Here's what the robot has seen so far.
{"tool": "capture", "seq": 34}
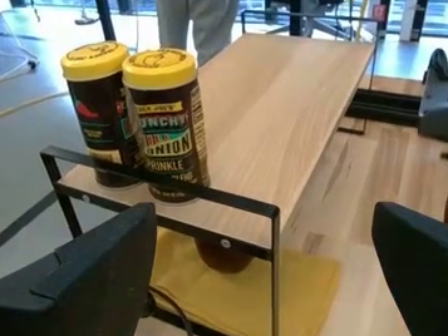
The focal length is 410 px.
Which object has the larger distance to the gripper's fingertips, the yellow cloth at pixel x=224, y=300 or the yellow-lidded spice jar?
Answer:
The yellow cloth
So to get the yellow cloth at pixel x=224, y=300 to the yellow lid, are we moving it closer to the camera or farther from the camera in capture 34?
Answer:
Closer
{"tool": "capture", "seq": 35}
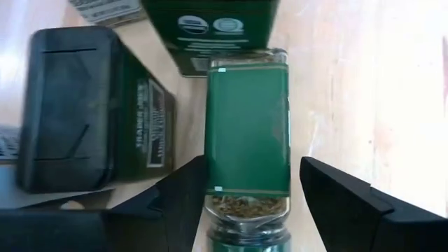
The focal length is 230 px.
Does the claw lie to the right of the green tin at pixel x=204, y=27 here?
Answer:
Yes
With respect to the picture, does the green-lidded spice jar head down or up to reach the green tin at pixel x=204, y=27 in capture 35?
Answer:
Up
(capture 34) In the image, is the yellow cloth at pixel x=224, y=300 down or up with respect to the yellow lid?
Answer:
Down
